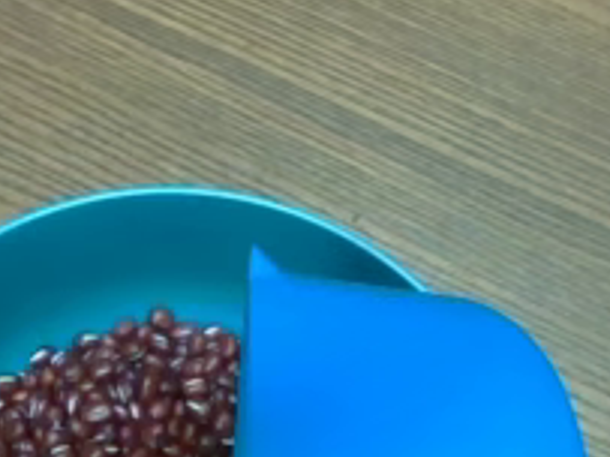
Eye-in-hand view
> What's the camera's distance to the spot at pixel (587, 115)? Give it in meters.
Approx. 0.379 meters
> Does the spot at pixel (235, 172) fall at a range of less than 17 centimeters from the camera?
Nope
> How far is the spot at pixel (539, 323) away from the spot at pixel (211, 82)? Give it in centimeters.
Approx. 14.7 centimeters
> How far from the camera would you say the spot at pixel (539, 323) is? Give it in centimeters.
Approx. 34.6 centimeters
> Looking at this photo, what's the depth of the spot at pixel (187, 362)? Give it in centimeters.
Approx. 27.0 centimeters
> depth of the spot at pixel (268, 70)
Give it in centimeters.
Approx. 36.8 centimeters
